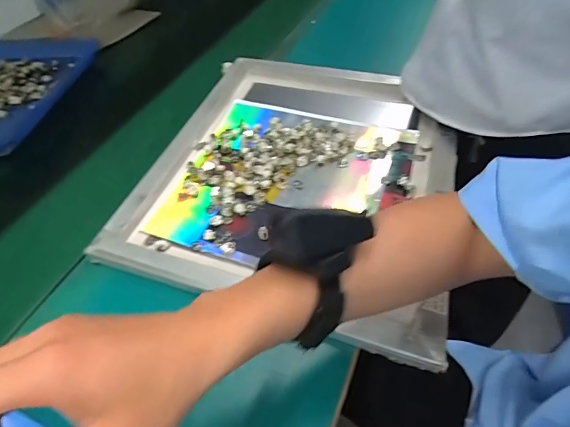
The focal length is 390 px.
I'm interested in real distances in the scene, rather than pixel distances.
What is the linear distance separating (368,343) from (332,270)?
185 mm

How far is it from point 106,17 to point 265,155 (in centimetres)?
78.7

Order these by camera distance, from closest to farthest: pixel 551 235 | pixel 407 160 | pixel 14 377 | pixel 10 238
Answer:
pixel 14 377, pixel 551 235, pixel 407 160, pixel 10 238

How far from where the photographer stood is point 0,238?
66.7cm

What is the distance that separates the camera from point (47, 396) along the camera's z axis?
0.556ft

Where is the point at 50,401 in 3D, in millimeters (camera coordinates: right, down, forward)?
(-108, 87, 171)

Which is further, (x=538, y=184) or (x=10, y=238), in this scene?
(x=10, y=238)

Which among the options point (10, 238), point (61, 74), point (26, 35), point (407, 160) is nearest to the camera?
point (407, 160)

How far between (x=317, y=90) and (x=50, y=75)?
1.812 feet

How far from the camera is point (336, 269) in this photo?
255 mm

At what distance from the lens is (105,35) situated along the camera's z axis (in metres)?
1.058

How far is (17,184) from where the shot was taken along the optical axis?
0.667 metres

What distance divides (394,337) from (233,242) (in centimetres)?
21.5

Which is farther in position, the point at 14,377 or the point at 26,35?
the point at 26,35

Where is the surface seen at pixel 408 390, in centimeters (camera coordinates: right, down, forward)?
(16.3, 23.6, 54.2)

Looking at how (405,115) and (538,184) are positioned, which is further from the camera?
(405,115)

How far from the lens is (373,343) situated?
0.401m

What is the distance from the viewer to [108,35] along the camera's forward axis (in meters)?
1.059

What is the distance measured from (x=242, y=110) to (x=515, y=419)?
0.597 meters

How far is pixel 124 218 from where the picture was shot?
20.13 inches

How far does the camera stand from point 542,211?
0.269 metres

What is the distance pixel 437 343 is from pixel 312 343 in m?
0.190

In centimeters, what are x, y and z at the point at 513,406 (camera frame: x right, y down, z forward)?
(26.5, 22.5, 48.4)
